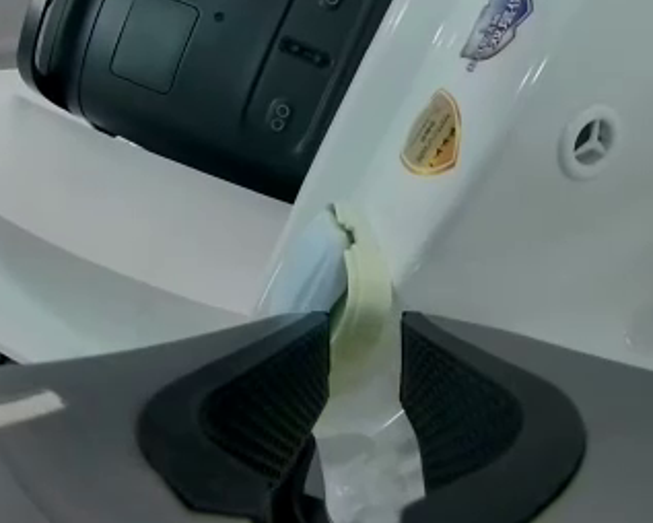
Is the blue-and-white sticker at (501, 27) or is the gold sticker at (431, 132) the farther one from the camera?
The gold sticker.

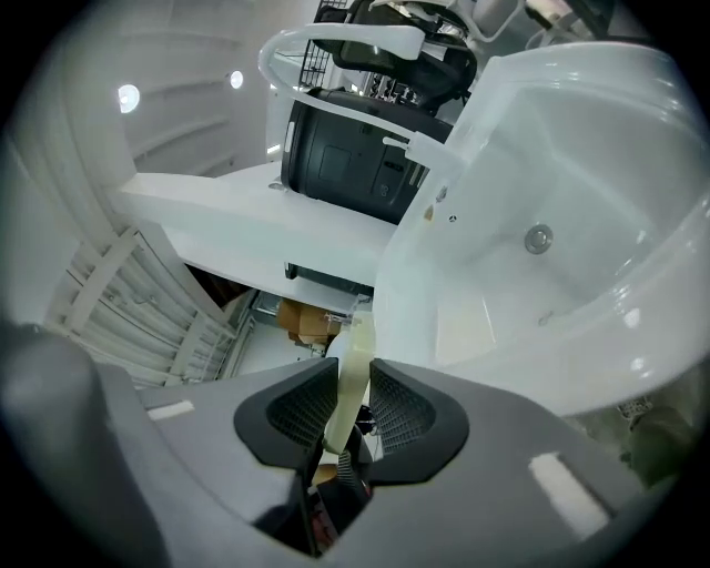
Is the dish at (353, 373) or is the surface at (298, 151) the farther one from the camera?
The surface at (298, 151).

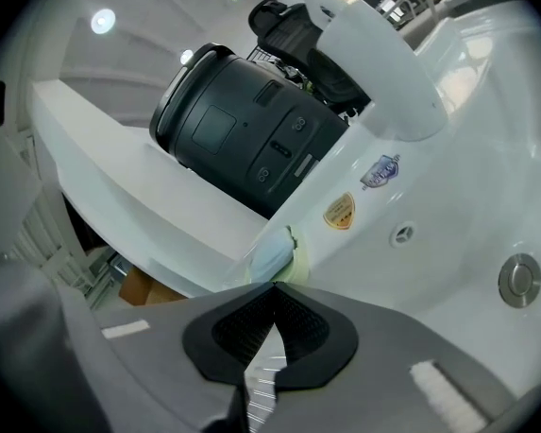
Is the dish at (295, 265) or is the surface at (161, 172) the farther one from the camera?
The surface at (161, 172).

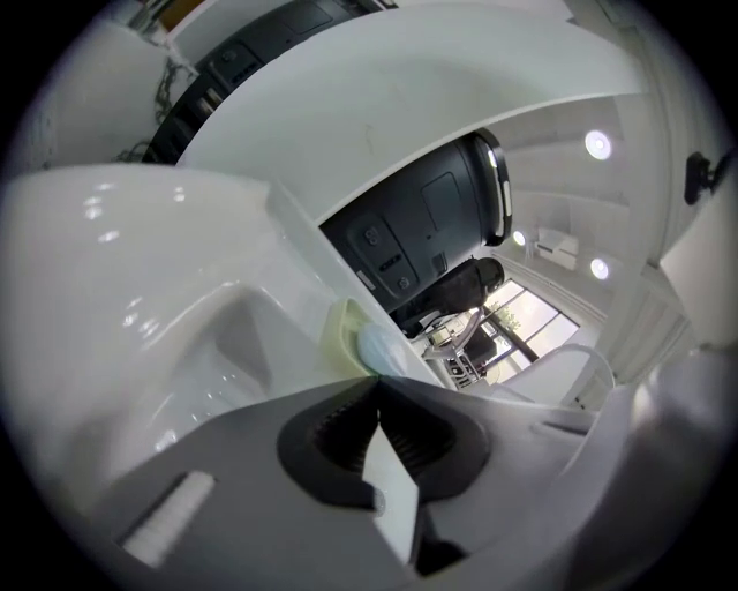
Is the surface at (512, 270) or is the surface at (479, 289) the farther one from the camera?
The surface at (512, 270).

